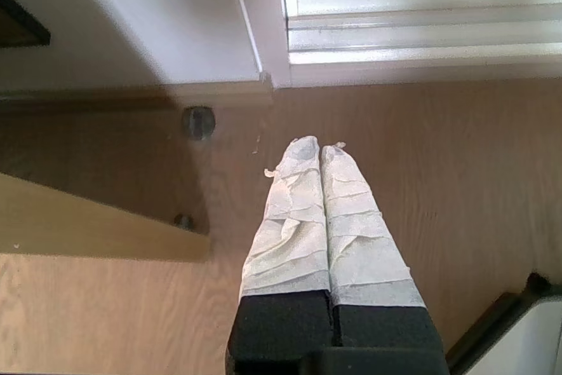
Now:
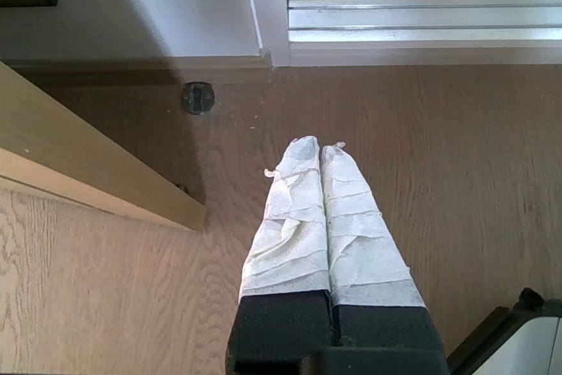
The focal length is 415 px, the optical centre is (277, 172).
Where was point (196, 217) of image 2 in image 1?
[201, 246]
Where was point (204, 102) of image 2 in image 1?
[205, 126]
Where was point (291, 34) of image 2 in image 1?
[291, 56]
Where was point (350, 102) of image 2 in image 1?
[354, 123]
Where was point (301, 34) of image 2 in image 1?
[302, 55]
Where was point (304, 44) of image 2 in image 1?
[305, 66]
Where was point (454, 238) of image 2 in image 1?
[465, 262]
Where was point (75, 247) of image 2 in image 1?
[80, 280]
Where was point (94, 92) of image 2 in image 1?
[93, 119]
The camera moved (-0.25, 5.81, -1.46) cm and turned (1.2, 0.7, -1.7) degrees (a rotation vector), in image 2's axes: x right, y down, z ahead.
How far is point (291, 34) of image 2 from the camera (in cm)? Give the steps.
Same point in image 1: (291, 56)
Lens distortion: small
Without the rotation = (291, 56) rotated by (-1.2, -0.7, 1.7) degrees = (289, 66)
Parallax in y = 66 - 34 = 32 px
Pixels from centre = 66 - 172 = -106 px
Depth = (focal length * move down - pixels from centre * move ahead) / parallax = (415 * 5.81 - (-106) * (-1.46)) / 32 = (2411.15 - 154.76) / 32 = 2256.39 / 32 = 70.5 cm
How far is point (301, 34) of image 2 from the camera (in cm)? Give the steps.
Same point in image 1: (302, 55)
Lens distortion: small
Without the rotation = (302, 55) rotated by (-1.2, -0.7, 1.7) degrees = (300, 65)
Parallax in y = 65 - 34 = 31 px
Pixels from centre = 65 - 172 = -107 px
Depth = (focal length * move down - pixels from centre * move ahead) / parallax = (415 * 5.81 - (-107) * (-1.46)) / 31 = (2411.15 - 156.22) / 31 = 2254.93 / 31 = 72.7 cm
